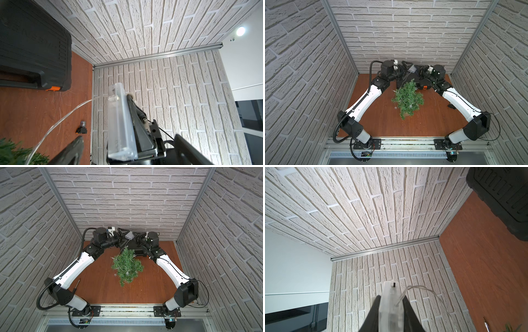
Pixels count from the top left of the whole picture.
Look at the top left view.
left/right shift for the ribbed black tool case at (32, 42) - Left 13 inches
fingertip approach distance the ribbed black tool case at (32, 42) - 11 inches
